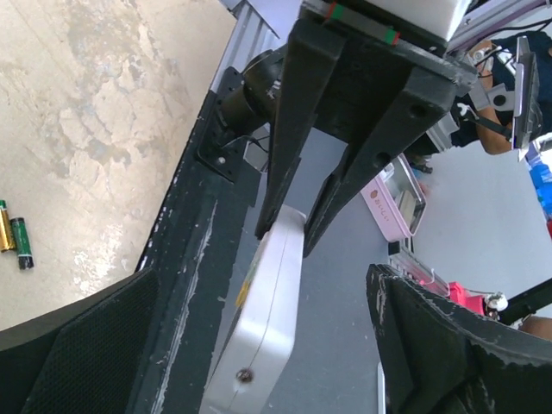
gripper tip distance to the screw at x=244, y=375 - 44 mm
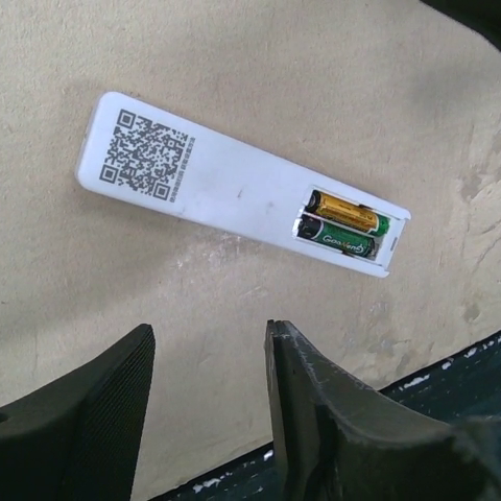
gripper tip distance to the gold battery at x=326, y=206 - 79 mm
